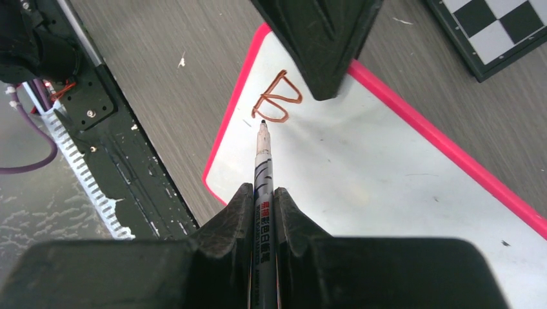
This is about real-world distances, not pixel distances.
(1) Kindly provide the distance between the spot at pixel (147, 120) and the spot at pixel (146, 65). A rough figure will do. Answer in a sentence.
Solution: From the spot at pixel (147, 120) to the spot at pixel (146, 65) it is 8 cm.
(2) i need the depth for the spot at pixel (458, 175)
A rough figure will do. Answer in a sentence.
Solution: The z-distance from the camera to the spot at pixel (458, 175) is 15 cm.
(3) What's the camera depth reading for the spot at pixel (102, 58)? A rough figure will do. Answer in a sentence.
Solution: In camera coordinates, the spot at pixel (102, 58) has a depth of 40 cm.
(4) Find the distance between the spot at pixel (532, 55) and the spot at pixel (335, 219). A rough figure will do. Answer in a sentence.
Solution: As the crow flies, the spot at pixel (532, 55) to the spot at pixel (335, 219) is 33 cm.
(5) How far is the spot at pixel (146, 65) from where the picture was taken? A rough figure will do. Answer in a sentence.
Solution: Measured from the camera, the spot at pixel (146, 65) is 39 cm away.
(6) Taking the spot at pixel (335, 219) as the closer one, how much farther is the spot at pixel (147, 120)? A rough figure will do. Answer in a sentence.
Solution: The depth of the spot at pixel (147, 120) minus the depth of the spot at pixel (335, 219) comes out to 16 cm.
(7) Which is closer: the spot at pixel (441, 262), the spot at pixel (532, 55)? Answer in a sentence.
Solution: Out of the spot at pixel (441, 262) and the spot at pixel (532, 55), closest to the camera is the spot at pixel (441, 262).
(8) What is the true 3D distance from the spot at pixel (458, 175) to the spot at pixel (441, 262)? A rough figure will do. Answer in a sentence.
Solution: Measured point to point, the spot at pixel (458, 175) and the spot at pixel (441, 262) are 14 cm apart.
